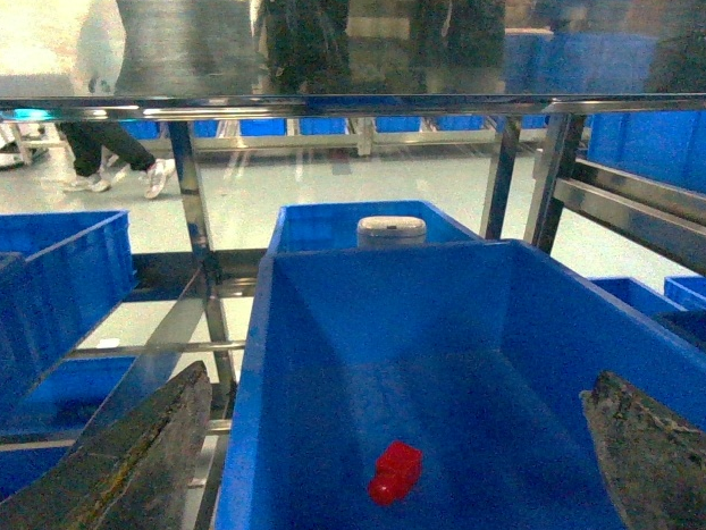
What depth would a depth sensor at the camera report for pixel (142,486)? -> About 7.3 cm.
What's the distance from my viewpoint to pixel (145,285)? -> About 105.4 cm.
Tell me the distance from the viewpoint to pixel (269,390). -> About 36.5 cm.
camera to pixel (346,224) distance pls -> About 102.5 cm.
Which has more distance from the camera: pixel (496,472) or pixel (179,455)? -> Pixel (496,472).
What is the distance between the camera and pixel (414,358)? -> About 64.9 cm.
